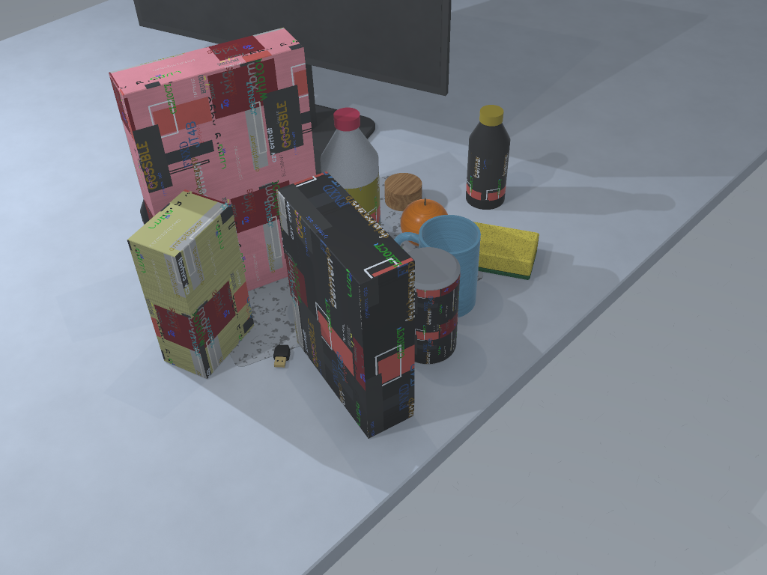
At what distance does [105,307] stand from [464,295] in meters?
0.432

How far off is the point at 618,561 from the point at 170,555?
917 millimetres

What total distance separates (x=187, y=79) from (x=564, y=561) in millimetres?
1040

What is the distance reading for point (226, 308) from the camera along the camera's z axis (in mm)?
898

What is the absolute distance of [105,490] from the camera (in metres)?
0.807

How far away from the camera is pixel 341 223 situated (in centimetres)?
75.5

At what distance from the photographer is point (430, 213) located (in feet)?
3.362

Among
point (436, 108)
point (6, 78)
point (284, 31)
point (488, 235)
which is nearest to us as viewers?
point (284, 31)

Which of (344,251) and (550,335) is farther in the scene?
(550,335)

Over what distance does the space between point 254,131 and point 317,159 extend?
0.326 metres

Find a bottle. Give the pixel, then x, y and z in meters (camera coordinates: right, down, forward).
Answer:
(487,160), at (0.135, -0.164, 1.063)

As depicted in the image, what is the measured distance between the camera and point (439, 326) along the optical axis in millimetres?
873

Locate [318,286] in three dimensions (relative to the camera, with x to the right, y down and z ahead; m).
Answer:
(-0.063, -0.001, 0.795)

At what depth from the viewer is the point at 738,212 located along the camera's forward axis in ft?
6.890

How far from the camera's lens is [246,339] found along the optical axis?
95.1 centimetres

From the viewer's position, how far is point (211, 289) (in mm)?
859

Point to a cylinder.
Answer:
[402, 190]

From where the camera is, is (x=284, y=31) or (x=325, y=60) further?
(x=325, y=60)

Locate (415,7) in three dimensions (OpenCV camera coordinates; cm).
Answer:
(3.9, -34.6, 102.0)
